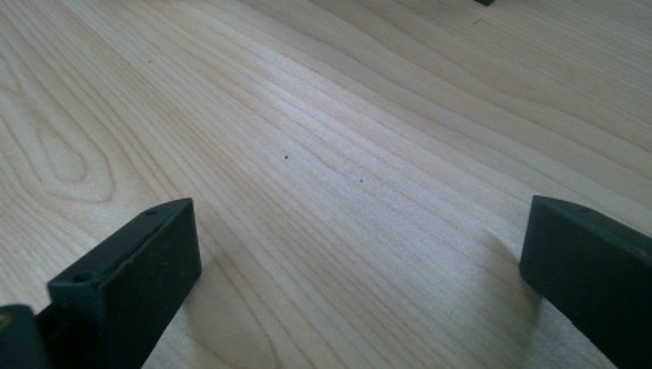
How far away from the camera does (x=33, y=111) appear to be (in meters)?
0.143

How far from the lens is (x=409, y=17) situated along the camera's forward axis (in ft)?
0.554

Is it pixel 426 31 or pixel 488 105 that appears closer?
pixel 488 105

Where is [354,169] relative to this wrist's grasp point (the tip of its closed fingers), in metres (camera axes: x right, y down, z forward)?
(0.002, -0.012, 0.015)

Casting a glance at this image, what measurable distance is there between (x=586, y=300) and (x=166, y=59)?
177 mm

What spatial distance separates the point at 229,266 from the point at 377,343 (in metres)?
0.053

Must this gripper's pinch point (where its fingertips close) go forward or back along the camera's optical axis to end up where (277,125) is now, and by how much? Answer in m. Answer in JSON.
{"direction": "forward", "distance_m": 0.025}

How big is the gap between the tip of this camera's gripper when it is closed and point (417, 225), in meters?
0.025

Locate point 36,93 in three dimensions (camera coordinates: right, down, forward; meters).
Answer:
(-0.129, -0.041, 0.148)

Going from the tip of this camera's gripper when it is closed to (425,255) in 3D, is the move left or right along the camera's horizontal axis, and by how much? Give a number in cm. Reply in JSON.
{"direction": "right", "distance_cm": 2.4}

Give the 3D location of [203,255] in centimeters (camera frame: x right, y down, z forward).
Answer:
(-4.1, 2.4, 11.3)

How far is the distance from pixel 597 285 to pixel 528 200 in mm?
57

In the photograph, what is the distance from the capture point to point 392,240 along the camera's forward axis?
11.4 cm

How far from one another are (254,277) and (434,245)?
61 mm

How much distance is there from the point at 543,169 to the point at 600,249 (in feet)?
0.222

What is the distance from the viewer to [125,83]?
0.491ft

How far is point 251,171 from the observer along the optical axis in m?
0.128

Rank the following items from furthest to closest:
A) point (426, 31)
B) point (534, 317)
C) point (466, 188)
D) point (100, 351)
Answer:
point (426, 31) → point (466, 188) → point (534, 317) → point (100, 351)

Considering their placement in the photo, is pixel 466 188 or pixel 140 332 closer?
pixel 140 332

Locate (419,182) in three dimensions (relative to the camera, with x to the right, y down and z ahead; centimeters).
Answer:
(3.5, -0.1, 12.4)

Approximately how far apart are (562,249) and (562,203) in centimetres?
1.2

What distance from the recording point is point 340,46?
6.27 inches

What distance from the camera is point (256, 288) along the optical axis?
10.7 cm

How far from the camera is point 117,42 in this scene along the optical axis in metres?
0.162

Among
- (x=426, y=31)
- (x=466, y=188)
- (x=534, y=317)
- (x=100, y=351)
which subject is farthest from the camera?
(x=426, y=31)

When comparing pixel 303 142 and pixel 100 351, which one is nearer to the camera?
pixel 100 351

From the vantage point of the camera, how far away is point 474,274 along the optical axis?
108 mm
